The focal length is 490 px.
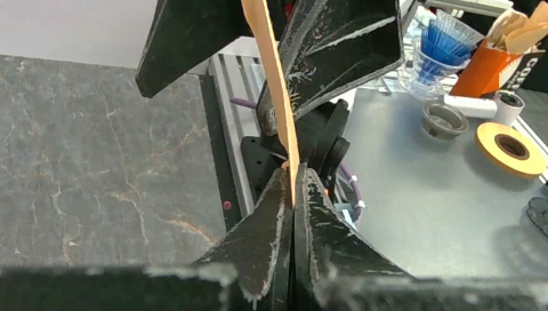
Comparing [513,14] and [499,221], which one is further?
[513,14]

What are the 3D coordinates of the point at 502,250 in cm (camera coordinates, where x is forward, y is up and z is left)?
(62.9, -12.3, -29.6)

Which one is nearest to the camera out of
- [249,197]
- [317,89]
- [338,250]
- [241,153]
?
[338,250]

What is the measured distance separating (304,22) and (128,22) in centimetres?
58.4

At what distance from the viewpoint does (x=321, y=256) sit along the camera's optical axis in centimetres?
8.0

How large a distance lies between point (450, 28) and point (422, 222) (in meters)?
0.38

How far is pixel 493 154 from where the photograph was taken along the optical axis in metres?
0.75

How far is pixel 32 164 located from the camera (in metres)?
0.54

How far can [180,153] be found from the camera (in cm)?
61.1

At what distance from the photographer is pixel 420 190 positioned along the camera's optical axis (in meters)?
0.68

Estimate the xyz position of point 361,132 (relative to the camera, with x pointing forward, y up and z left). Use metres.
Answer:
(0.742, 0.036, -0.133)

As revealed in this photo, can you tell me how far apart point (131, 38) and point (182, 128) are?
19.3 cm

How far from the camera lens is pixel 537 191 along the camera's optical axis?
0.75 metres

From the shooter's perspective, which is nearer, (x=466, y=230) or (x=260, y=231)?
(x=260, y=231)

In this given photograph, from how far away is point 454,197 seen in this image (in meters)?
0.69

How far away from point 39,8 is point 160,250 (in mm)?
403

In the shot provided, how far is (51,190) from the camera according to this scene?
520mm

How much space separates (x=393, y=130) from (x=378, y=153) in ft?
0.23

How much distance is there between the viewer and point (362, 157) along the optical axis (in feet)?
2.29

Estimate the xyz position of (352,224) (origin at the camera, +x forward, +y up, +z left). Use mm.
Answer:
(588, -81, -94)

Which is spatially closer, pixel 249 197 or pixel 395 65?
pixel 395 65

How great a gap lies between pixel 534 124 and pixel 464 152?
84.65 inches

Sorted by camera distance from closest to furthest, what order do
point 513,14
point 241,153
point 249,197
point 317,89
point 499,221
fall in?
1. point 317,89
2. point 249,197
3. point 241,153
4. point 499,221
5. point 513,14
